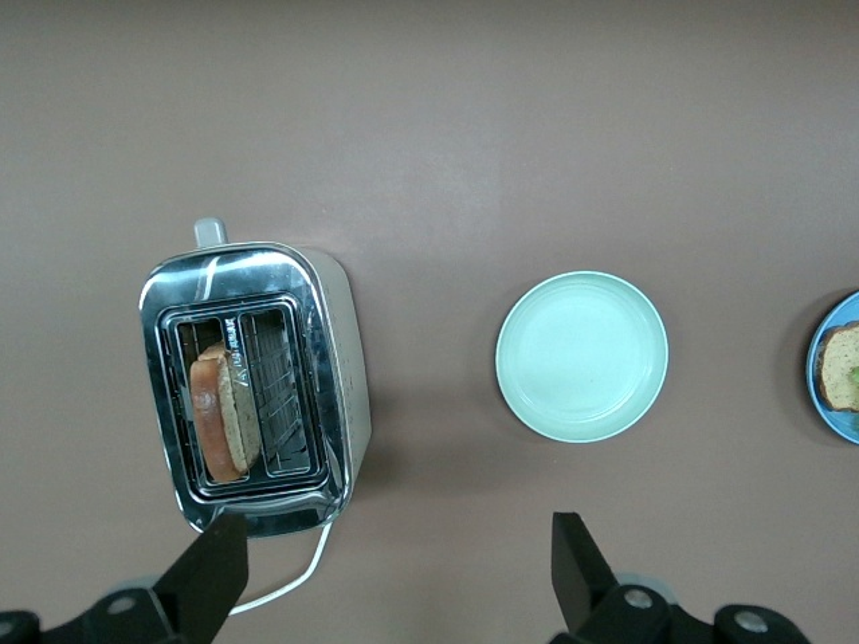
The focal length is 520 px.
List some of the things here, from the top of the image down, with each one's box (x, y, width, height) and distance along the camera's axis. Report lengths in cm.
- silver toaster: [140, 219, 230, 318]; 41.8 cm
- mint green plate: [495, 271, 173, 172]; 60.7 cm
- bread slice: [189, 342, 71, 140]; 39.4 cm

